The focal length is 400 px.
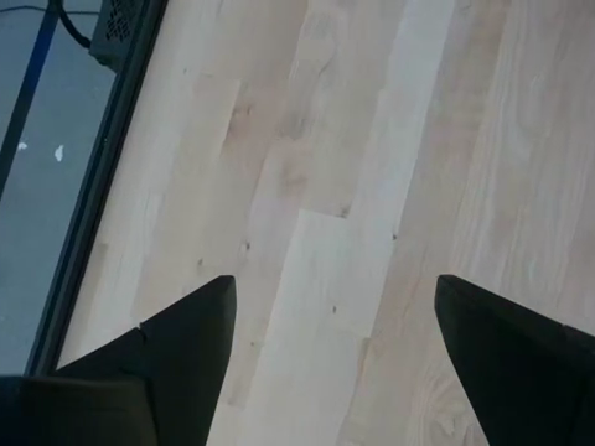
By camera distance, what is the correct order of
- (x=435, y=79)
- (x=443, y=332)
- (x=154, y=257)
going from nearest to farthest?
(x=443, y=332), (x=435, y=79), (x=154, y=257)

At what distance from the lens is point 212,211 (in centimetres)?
40.2

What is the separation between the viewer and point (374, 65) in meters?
0.388

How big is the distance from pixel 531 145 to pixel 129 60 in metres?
0.408

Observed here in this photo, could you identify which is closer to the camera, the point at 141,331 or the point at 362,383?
the point at 141,331

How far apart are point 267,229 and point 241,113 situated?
0.405 feet

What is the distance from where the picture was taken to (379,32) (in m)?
0.391

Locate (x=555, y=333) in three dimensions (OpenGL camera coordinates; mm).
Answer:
(46, -20, -70)

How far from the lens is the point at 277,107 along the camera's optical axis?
40.3cm

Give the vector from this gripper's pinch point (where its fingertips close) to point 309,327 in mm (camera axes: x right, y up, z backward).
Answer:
(-1, -76, -257)

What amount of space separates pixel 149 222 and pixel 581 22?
44.8 centimetres

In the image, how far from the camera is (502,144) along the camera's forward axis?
0.353m

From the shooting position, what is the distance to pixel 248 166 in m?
0.400

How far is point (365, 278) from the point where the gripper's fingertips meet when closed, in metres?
0.259

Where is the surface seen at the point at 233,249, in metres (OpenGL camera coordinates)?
(-0.062, -0.026, -0.392)

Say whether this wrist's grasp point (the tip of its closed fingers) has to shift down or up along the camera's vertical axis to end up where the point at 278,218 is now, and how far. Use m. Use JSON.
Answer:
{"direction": "up", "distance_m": 0.024}

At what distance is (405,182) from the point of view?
36.6 centimetres

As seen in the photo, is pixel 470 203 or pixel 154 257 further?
pixel 154 257

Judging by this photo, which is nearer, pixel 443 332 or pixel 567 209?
pixel 443 332

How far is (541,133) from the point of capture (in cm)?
34.7

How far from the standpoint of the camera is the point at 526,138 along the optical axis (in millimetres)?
349

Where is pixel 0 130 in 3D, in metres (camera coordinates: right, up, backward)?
(-1.142, 0.355, -1.543)

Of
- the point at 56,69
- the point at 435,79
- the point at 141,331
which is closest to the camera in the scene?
the point at 141,331

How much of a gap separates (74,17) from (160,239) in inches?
59.85

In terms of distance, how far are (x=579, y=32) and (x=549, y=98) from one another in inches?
2.58

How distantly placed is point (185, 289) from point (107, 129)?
7.40 inches

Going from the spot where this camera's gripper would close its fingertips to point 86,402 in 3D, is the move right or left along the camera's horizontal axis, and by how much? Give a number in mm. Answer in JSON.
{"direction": "left", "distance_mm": 35}
